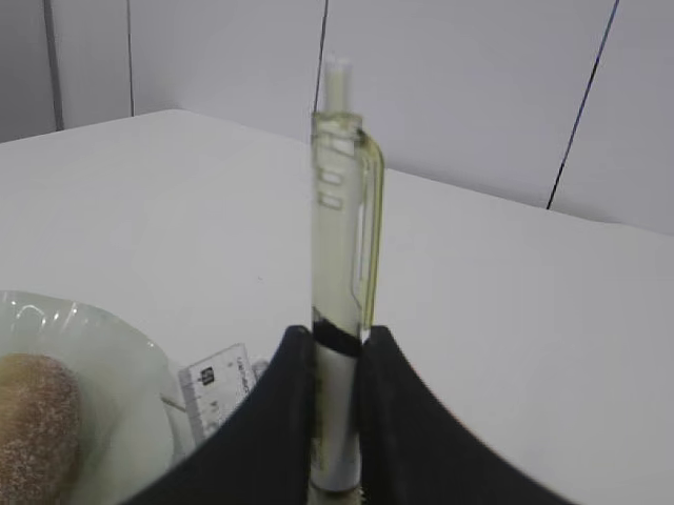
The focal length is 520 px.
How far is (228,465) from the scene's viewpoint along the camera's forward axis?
6.8 cm

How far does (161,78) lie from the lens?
3.257 ft

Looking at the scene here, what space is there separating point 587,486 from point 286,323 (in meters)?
0.23

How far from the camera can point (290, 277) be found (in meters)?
0.49

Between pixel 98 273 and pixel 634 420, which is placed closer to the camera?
pixel 634 420

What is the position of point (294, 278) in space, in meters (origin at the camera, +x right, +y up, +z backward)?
(-0.042, -0.044, -0.487)

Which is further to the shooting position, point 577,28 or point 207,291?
point 577,28

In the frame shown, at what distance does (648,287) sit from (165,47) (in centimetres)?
86.4

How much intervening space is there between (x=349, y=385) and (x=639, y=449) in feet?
1.05

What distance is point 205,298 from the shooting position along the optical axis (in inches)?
17.29

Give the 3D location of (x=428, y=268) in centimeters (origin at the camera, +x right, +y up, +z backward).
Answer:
(9.3, -3.8, -53.8)

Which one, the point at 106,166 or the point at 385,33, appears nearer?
the point at 106,166

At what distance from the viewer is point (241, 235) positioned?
1.819ft

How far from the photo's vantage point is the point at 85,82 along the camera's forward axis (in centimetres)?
108.6

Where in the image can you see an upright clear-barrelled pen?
(339, 264)

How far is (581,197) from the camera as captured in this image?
2.444 feet

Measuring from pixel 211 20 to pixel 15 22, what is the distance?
0.42 meters

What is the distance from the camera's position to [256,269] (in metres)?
0.49
